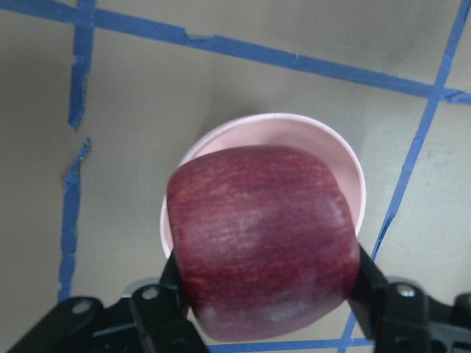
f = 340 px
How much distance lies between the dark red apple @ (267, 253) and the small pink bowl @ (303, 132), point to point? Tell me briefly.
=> Close to 119 mm.
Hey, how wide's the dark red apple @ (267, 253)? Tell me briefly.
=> Approximately 66 mm.
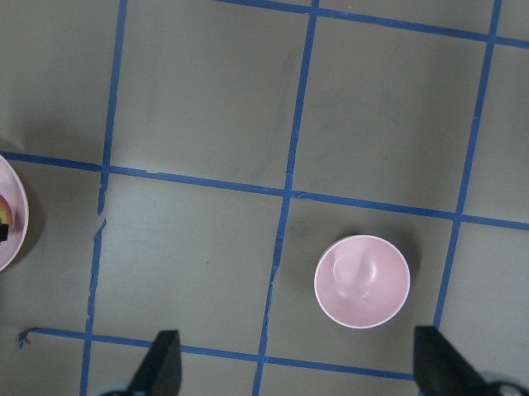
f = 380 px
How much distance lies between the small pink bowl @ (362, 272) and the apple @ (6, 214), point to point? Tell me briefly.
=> Close to 452 mm.
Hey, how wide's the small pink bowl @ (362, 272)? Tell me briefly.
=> Approximately 118 mm.
